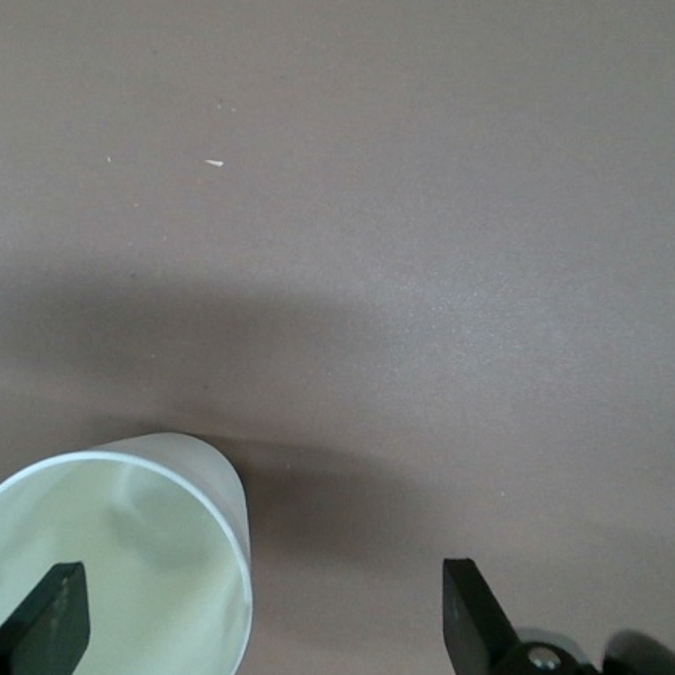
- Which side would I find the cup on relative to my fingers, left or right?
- left
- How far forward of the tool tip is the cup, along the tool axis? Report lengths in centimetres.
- 6.1 centimeters
